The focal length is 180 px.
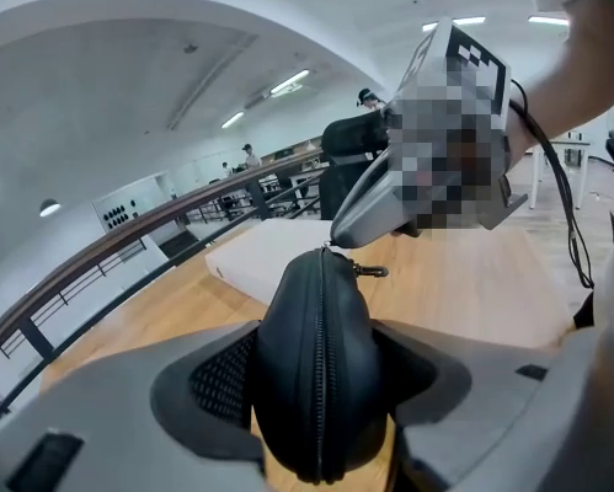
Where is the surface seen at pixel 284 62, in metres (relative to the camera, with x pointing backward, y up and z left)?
(-2.737, 3.700, 0.482)

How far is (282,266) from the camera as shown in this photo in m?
0.327

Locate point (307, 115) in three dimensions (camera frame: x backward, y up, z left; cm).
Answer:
(-389.5, 318.1, 1.7)

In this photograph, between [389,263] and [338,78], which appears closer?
[389,263]

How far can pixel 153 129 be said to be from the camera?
348.8cm

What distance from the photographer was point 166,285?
1.707ft

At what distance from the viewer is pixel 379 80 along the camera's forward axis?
2.657 m

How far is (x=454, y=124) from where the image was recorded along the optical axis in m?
0.076

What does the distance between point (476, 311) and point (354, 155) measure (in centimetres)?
63.8

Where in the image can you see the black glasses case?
(318, 342)

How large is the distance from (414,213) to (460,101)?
7.5cm

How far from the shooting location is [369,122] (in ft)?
1.777

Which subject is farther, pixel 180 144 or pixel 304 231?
pixel 180 144

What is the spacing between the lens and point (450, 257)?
30.1 cm

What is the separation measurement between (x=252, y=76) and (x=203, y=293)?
4.685 metres

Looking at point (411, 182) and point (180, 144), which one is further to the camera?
point (180, 144)

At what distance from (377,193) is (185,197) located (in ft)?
2.837

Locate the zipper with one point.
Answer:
(320, 408)

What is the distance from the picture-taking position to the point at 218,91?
10.555 feet
